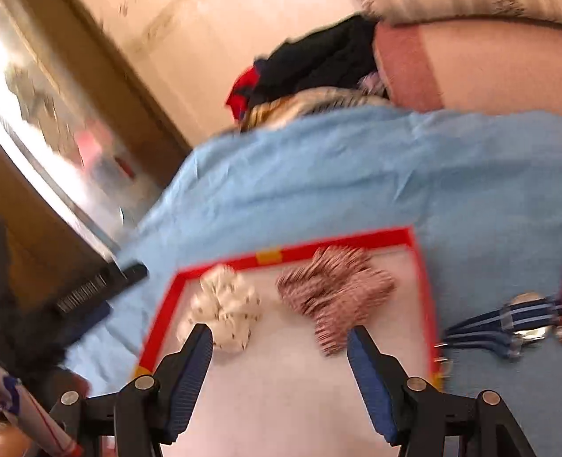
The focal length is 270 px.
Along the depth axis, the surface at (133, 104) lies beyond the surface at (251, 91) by 18.8 centimetres.
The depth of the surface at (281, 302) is 23.2 centimetres.
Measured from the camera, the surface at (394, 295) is 19.3 centimetres away.
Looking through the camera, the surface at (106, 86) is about 78.8 centimetres away.
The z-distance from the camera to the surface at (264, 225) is 34.8 centimetres.
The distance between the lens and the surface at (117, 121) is 84.5 centimetres.
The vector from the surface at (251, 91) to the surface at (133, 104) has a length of 54.5 centimetres.
